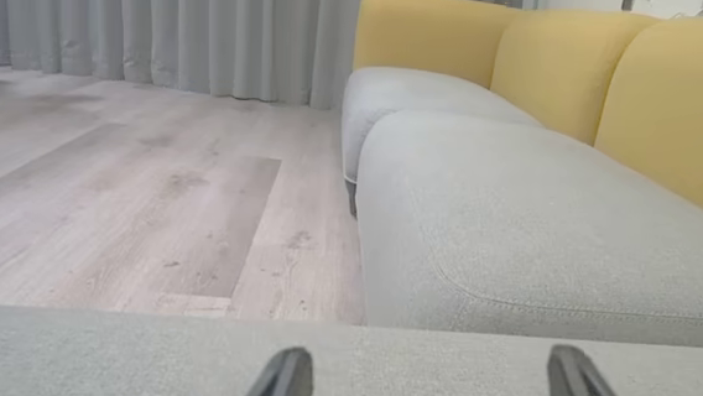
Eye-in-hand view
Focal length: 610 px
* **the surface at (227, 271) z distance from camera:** 1.4 m.
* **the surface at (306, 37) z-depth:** 3.6 m.
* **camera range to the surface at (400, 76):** 2.3 m.
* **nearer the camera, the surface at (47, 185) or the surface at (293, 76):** The surface at (47, 185).
